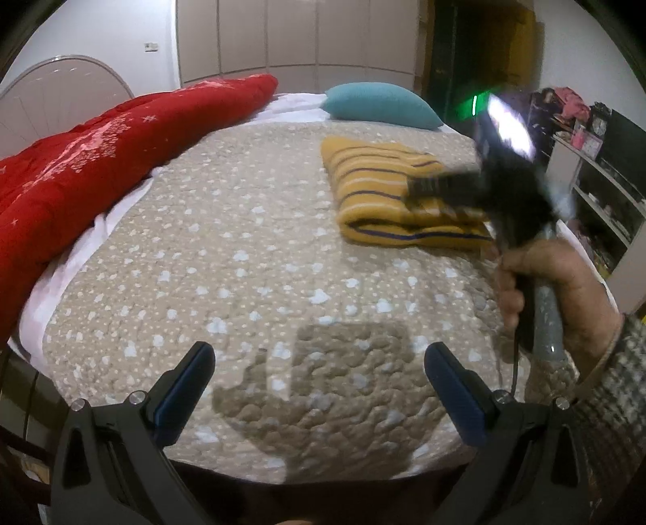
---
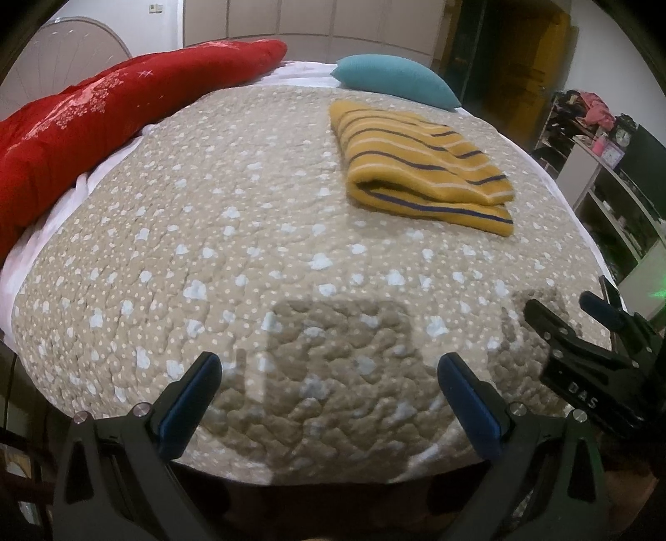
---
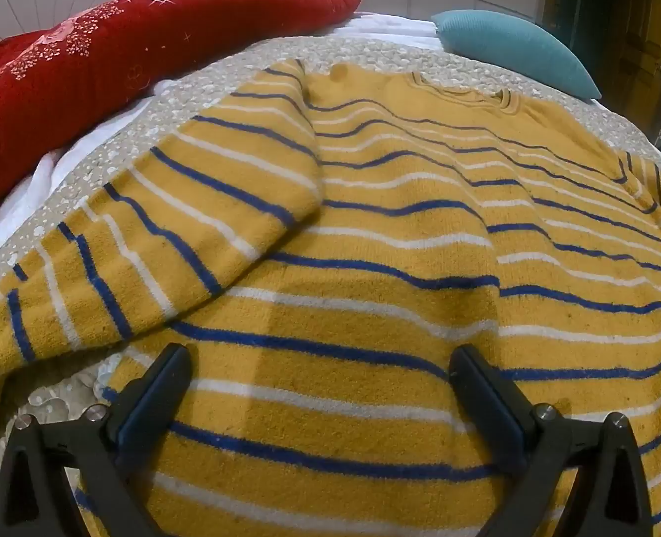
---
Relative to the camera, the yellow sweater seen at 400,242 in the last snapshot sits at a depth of 0.137m.
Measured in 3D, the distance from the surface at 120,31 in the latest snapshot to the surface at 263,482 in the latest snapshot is 0.439m.
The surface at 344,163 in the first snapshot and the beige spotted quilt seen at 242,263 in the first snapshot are 0.185m apart.
